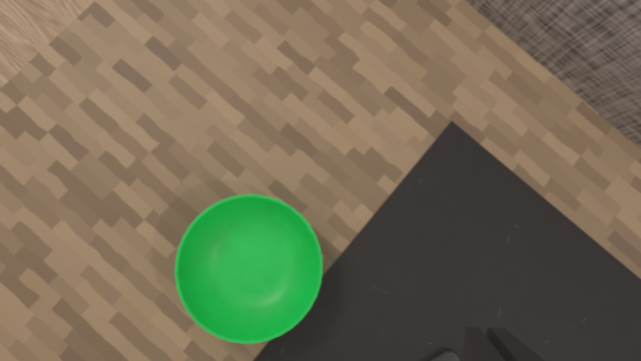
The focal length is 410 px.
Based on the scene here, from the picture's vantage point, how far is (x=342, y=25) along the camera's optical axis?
1.618 ft

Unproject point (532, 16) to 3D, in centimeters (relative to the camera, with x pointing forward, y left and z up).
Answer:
(60.7, -31.5, 24.3)

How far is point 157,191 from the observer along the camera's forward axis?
0.46 m

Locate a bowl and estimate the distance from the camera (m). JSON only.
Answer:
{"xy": [248, 269], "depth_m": 0.445}

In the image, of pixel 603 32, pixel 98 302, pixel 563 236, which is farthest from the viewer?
pixel 603 32

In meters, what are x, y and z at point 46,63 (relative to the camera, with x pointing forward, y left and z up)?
(0.465, 0.311, 0.133)

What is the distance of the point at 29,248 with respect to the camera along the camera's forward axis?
43.9 centimetres

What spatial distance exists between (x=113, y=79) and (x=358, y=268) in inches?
13.80

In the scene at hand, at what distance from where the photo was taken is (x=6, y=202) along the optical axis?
17.45 inches

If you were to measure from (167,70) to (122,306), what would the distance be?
26.6cm

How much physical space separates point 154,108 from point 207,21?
0.397ft

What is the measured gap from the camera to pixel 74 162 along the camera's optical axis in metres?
0.45

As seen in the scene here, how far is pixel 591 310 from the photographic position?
0.47 metres

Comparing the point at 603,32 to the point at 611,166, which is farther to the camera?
the point at 603,32

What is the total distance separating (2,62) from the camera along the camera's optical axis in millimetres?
1206

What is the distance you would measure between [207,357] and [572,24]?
637 millimetres

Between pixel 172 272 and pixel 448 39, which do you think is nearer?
pixel 172 272

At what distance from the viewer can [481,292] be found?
0.46 m
